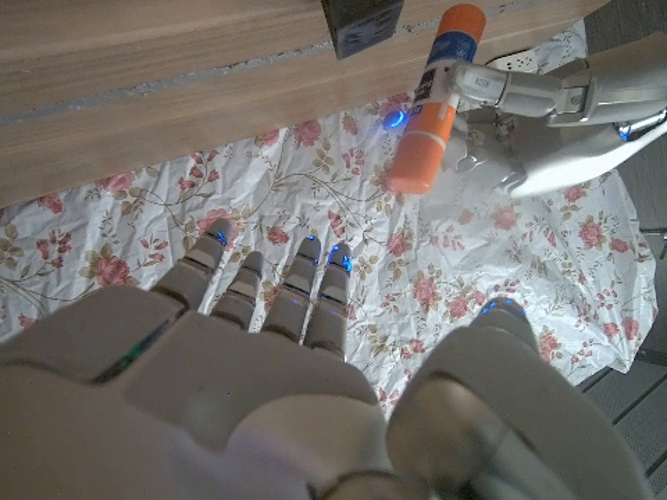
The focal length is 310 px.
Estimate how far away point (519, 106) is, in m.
0.17
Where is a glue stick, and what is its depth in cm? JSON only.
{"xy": [431, 115], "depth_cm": 18.2}
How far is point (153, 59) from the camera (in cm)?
28.4
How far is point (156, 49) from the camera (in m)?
0.27
